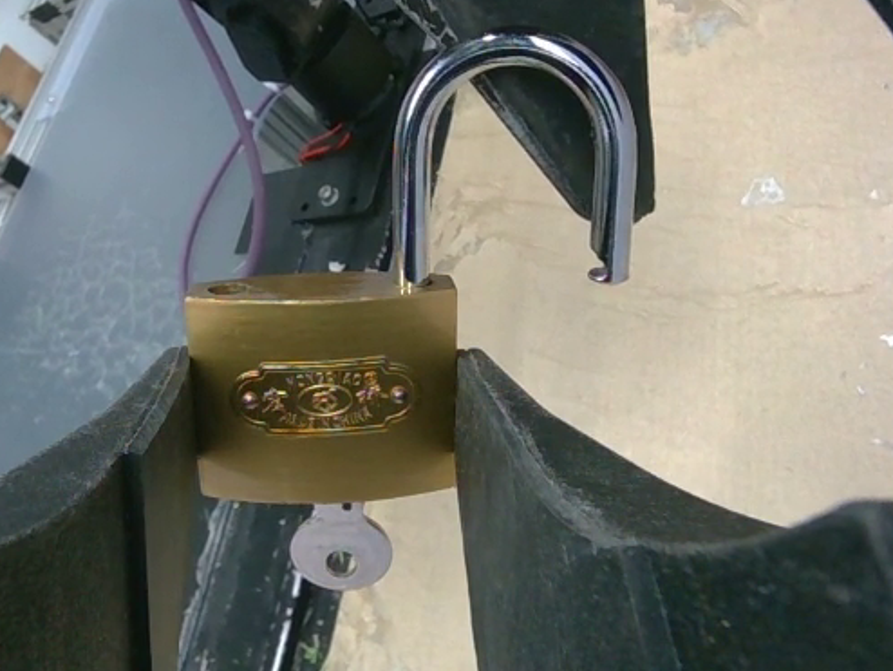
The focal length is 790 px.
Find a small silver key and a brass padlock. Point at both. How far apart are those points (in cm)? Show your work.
Small silver key: pixel (338, 547), depth ≈ 15.2 cm
Brass padlock: pixel (320, 398), depth ≈ 13.7 cm
Offset across the image ≈ 3.1 cm
Depth offset = 15.2 - 13.7 = 1.5 cm
Total distance = √(offset across the image² + depth offset²) = √(3.1² + 1.5²) = 3.4 cm
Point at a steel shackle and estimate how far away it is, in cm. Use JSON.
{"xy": [525, 49], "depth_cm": 12.5}
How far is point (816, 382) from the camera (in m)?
0.300
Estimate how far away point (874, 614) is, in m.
0.036
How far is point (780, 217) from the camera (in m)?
0.337
